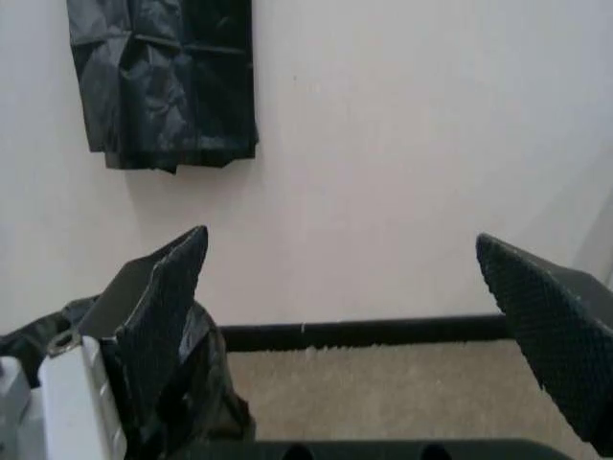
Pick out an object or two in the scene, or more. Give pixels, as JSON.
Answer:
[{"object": "bag", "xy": [215, 389]}]

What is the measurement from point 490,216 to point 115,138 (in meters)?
0.69

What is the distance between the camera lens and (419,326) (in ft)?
2.34

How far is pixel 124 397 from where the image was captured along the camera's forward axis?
7.1 cm

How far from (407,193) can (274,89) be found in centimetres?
29.7

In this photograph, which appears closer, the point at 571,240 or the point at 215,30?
the point at 215,30

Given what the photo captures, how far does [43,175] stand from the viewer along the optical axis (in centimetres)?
59.5

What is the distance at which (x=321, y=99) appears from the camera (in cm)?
55.8

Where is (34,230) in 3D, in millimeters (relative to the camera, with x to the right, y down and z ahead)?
(-548, -2, 631)

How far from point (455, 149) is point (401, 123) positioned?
11.4 cm

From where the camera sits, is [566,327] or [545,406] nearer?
[566,327]

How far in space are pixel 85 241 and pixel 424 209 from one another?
700mm

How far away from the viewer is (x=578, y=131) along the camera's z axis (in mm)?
579

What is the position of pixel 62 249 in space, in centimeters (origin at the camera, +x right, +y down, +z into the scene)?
(-50.2, 2.8, 64.6)

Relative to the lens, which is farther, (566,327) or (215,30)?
(215,30)

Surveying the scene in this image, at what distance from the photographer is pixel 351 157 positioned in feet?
1.95

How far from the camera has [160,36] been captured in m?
0.46

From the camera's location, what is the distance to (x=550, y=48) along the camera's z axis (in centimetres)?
53.2
